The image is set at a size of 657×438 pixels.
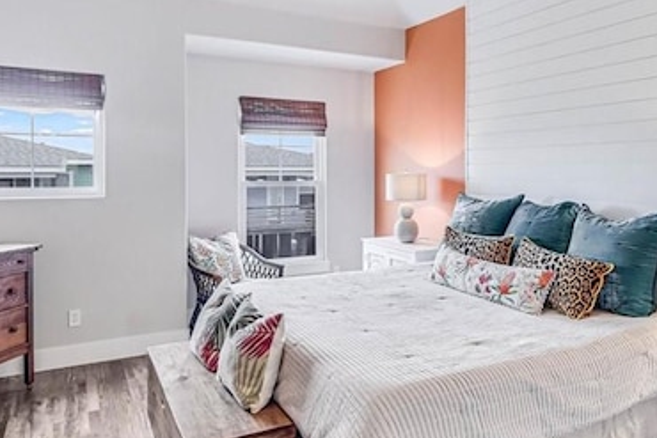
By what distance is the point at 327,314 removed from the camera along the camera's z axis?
2.67m

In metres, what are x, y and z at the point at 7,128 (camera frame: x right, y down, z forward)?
(-2.17, -0.63, 3.92)

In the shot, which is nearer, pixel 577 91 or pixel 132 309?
pixel 577 91

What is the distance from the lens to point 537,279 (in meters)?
2.68

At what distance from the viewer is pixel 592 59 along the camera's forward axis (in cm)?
317

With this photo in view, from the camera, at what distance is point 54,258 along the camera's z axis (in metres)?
3.98

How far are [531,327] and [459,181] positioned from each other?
7.06ft

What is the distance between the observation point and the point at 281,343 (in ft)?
7.31

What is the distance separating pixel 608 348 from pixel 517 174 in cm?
180

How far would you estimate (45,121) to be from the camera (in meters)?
4.02

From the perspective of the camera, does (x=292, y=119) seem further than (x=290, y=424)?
Yes

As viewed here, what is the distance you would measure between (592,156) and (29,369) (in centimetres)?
376

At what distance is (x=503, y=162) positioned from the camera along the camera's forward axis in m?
3.92

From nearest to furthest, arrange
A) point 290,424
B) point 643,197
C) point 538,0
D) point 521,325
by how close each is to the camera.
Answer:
1. point 290,424
2. point 521,325
3. point 643,197
4. point 538,0

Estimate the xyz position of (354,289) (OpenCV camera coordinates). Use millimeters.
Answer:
(155, 391, 3125)

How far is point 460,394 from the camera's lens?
6.14ft

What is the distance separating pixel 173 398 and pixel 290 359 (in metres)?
0.48

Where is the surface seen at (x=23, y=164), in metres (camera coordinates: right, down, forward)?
(-2.08, -0.39, 3.97)

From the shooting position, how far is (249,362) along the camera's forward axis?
221 centimetres

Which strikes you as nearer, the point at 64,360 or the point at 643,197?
the point at 643,197

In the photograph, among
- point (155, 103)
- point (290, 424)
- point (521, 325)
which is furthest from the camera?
point (155, 103)

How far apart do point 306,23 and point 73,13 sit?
1.71 meters

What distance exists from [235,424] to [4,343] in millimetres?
2214
